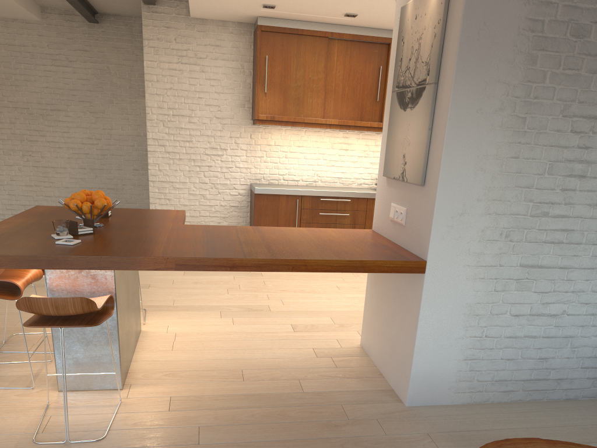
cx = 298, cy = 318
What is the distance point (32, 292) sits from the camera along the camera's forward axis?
4.83m

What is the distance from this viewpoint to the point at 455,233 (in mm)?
2810

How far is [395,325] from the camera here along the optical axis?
10.8 feet

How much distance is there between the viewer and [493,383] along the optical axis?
3.20 metres

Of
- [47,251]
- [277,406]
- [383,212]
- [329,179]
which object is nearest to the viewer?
[47,251]

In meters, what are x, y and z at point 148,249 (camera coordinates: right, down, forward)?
(-0.80, -0.37, 2.72)

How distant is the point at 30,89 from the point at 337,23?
459 centimetres

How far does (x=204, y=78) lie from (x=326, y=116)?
1.59 metres

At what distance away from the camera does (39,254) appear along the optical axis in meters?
2.48

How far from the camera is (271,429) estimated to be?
281cm

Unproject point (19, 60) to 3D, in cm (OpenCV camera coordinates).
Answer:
(-398, -368, 724)

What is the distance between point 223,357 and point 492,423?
6.07ft

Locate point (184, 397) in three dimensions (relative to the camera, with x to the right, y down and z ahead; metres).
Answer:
(-0.69, 0.48, 3.09)

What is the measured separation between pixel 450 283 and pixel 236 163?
459cm

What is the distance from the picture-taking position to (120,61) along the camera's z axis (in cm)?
746

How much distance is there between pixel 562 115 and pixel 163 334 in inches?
120

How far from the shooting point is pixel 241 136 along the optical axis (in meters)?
6.65

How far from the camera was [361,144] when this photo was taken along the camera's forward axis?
22.8 ft

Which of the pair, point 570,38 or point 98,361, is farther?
point 98,361

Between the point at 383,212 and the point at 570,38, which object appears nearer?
the point at 570,38

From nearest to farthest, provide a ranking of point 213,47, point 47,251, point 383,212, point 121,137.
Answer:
point 47,251
point 383,212
point 213,47
point 121,137

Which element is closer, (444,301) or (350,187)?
(444,301)

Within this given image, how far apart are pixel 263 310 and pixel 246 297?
16.2 inches
